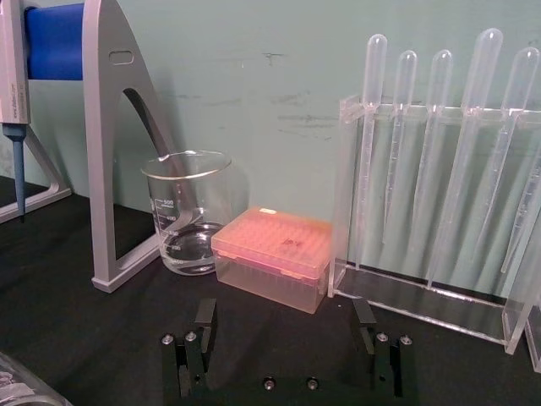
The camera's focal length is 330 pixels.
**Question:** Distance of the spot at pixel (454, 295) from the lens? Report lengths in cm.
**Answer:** Roughly 32.4 centimeters

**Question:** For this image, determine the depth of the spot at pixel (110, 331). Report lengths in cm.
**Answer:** Roughly 29.5 centimeters

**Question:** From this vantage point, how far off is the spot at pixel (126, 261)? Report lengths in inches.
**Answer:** Roughly 14.5 inches

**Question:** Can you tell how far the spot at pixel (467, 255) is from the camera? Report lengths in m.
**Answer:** Roughly 0.321 meters

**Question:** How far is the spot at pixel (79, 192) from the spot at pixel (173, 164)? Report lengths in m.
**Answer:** Roughly 0.294 meters

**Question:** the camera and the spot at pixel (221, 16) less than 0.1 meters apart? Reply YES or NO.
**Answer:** NO

